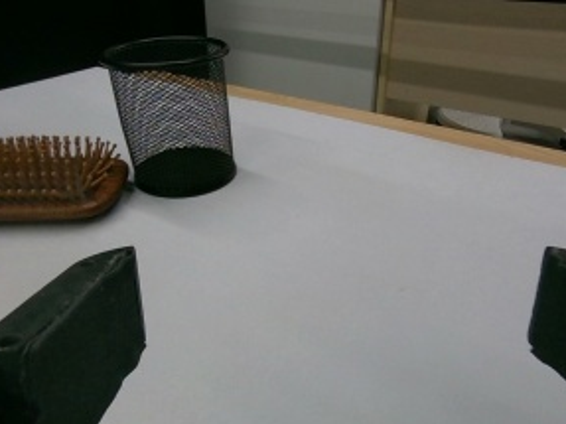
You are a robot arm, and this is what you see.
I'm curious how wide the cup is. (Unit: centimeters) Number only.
7.4
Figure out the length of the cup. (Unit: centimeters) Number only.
12.7
